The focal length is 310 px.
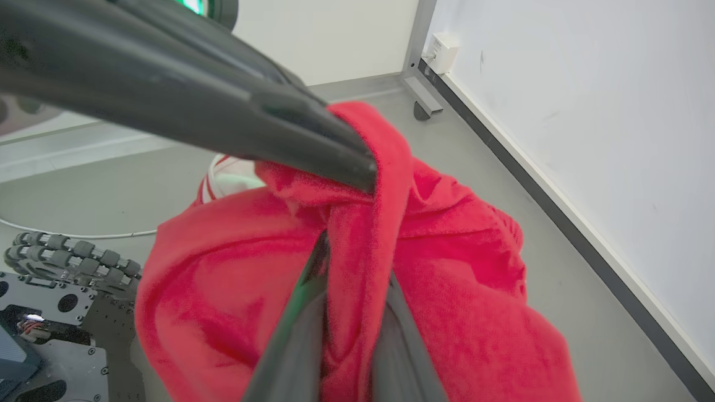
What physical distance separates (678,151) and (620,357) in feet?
1.345

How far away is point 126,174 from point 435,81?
3.023ft

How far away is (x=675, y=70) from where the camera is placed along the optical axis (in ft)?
1.615

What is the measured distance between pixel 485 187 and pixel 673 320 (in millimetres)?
467

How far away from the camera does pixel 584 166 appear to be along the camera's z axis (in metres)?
0.676

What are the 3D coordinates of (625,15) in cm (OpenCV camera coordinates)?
(47.9, -33.2, 53.9)

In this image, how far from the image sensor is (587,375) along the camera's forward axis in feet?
1.822

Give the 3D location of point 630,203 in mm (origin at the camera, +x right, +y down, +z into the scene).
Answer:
(551, 4, 604)

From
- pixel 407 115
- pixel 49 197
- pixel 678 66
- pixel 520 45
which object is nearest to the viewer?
pixel 678 66

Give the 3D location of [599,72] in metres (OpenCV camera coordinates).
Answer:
(0.477, -0.255, 0.602)

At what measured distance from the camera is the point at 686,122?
0.496 meters

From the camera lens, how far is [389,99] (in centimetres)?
100.4

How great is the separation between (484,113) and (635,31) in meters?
0.390

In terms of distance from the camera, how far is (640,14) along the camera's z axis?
51.8cm

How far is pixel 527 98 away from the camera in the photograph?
0.768 meters

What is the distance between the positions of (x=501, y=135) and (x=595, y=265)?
39.9 cm

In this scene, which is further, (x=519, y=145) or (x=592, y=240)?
(x=519, y=145)

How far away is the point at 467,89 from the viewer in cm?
94.2

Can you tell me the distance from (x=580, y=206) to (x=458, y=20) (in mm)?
617

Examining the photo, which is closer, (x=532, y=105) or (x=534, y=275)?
(x=534, y=275)

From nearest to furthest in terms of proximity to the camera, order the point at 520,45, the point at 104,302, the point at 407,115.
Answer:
the point at 104,302
the point at 520,45
the point at 407,115

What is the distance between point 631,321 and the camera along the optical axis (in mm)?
634

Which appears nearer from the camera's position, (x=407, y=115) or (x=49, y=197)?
(x=49, y=197)
